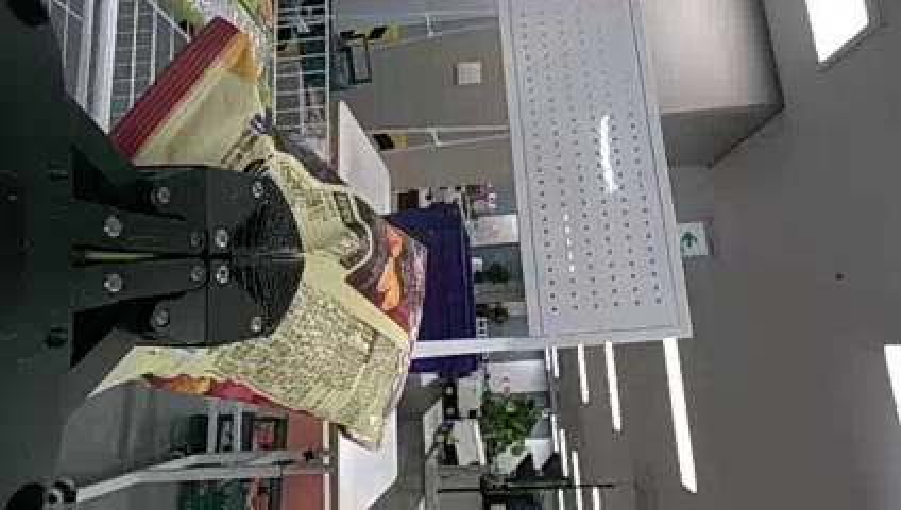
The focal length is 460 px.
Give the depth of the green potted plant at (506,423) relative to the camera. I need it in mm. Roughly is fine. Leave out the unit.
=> 8372
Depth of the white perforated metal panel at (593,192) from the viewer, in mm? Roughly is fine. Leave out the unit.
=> 583
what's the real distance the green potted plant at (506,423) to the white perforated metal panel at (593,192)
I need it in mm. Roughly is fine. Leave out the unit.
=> 8446
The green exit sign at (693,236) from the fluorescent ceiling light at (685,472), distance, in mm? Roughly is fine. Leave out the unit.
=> 1818
